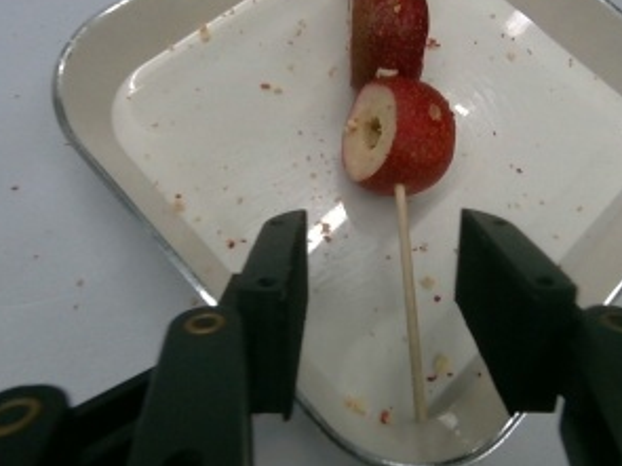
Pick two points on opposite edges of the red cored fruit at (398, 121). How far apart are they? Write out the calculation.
Physical span: about 2.2 cm
Opposite edges: (398, 79), (398, 182)
Apparent span = 182 - 79 = 103 px
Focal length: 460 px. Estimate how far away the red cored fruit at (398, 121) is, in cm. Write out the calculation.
Distance = focal length * physical span / apparent span = 460 * 2.2 / 103 = 9.8 cm
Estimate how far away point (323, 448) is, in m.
0.113
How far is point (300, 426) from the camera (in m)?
0.114
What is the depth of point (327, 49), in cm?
14.9
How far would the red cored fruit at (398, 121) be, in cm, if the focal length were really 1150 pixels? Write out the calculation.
Distance = focal length * physical span / apparent span = 1150 * 2.2 / 103 = 24.6 cm
